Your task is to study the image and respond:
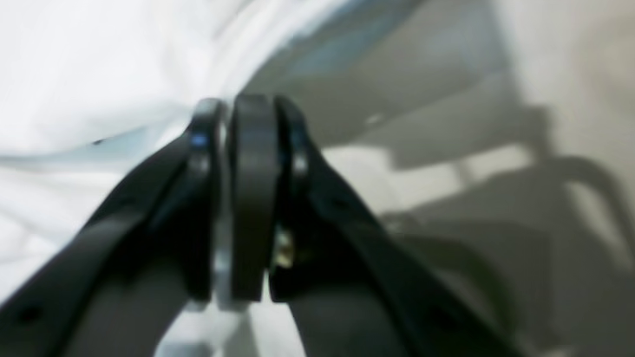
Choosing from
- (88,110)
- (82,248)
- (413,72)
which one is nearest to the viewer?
(82,248)

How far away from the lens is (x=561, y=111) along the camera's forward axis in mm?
213

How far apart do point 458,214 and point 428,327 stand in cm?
13.7

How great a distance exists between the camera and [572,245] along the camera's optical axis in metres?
0.205

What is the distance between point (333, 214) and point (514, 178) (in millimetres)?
140

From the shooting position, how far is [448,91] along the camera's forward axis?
202 mm

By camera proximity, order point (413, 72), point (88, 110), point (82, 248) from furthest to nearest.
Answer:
point (413, 72), point (88, 110), point (82, 248)

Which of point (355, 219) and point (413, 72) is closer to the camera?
point (355, 219)

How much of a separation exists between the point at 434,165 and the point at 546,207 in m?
0.050

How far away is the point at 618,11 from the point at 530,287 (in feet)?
0.427

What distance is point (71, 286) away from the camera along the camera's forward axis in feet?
0.204

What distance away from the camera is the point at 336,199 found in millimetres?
89

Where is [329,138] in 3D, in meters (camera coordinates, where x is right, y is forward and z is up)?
(0.004, 0.186, 0.016)

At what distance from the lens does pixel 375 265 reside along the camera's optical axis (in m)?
0.073

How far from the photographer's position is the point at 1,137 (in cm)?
14.0

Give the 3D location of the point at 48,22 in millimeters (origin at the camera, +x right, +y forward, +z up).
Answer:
(-95, 153, 55)

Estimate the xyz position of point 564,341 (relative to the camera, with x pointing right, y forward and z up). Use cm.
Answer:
(9.3, 19.8, -6.2)

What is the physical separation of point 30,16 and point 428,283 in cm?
15.9

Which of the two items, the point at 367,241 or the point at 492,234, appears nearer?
the point at 367,241

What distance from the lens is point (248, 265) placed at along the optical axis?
98mm

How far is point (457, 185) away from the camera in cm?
19.7

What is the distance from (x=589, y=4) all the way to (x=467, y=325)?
0.209 m

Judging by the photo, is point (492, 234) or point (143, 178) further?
point (492, 234)
